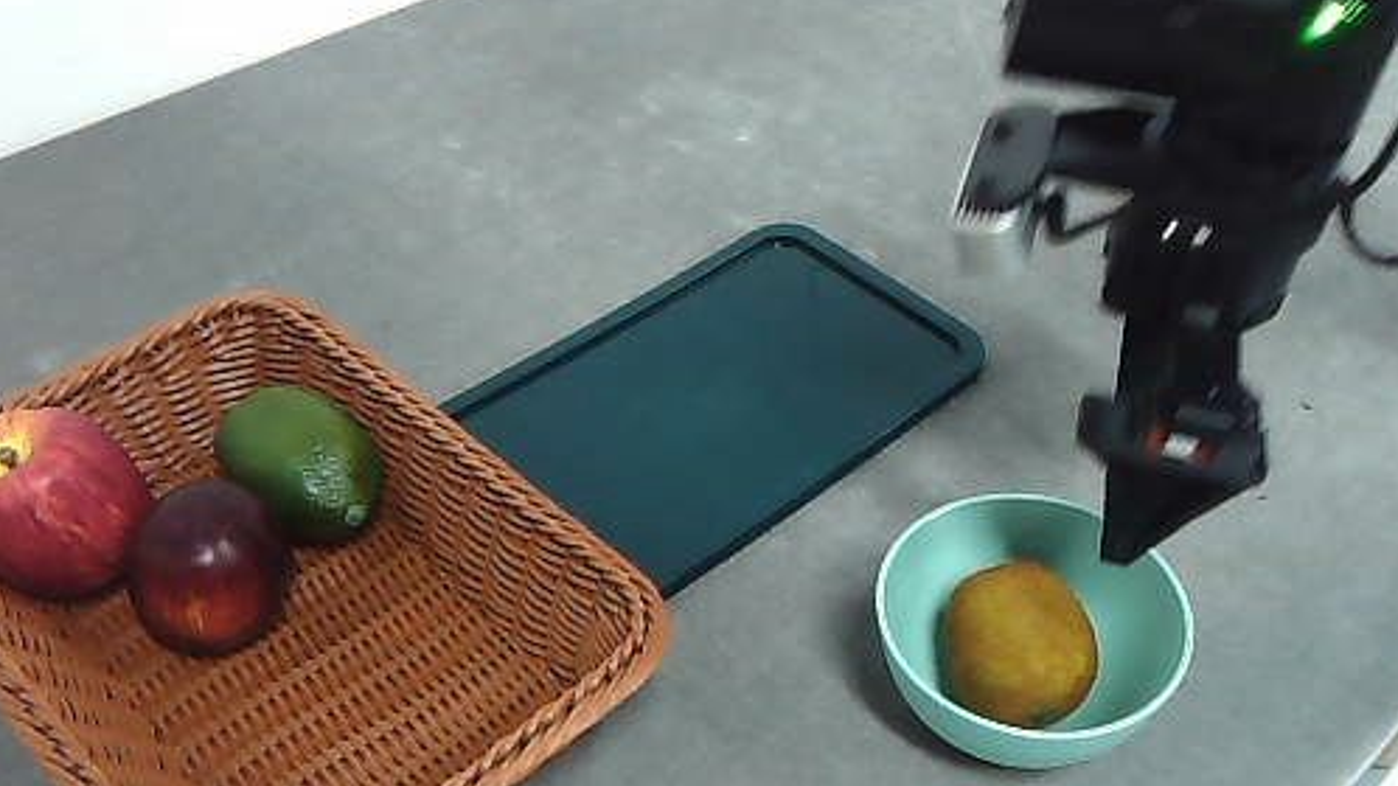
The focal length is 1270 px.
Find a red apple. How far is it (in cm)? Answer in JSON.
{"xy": [40, 495], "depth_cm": 48.8}
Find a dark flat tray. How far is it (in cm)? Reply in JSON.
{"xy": [720, 397], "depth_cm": 64.0}
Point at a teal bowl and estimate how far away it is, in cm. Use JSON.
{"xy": [1132, 610], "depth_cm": 51.9}
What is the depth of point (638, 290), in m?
0.70
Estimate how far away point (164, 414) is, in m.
0.58
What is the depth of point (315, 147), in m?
0.78
